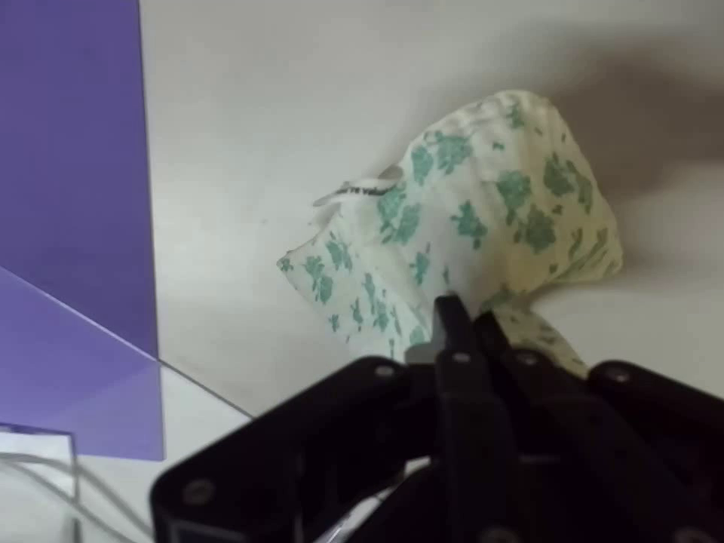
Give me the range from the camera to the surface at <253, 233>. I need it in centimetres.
37.5 cm

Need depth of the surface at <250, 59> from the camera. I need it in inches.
13.6 in

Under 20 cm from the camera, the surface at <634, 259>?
no

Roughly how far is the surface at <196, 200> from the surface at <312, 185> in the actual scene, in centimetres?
8.0 cm

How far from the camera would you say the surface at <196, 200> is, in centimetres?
37.2 cm

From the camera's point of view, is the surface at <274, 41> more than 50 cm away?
no

